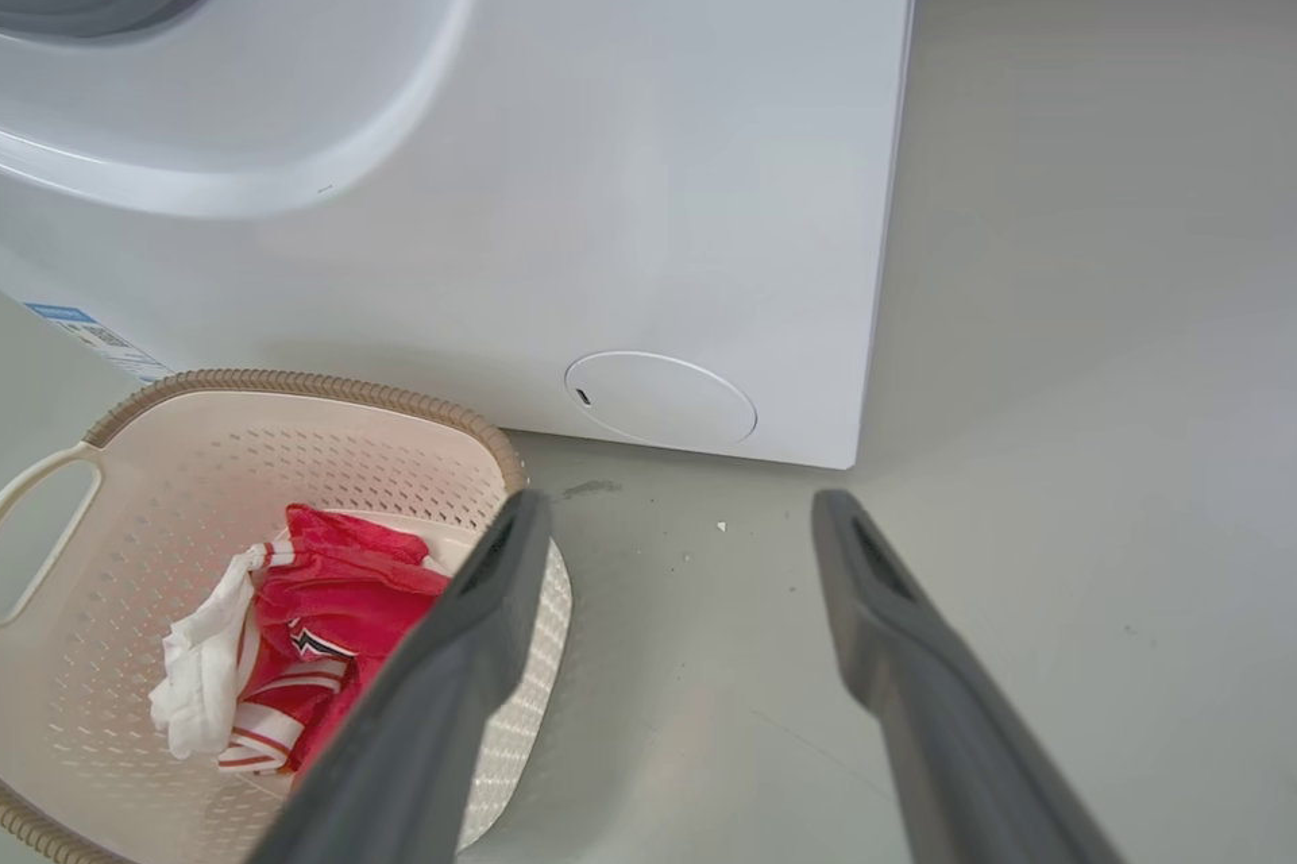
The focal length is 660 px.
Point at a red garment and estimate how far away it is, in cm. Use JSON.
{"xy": [346, 594], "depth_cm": 36.1}
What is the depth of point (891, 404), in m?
0.461
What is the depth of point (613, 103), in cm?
21.3
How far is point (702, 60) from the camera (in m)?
0.194
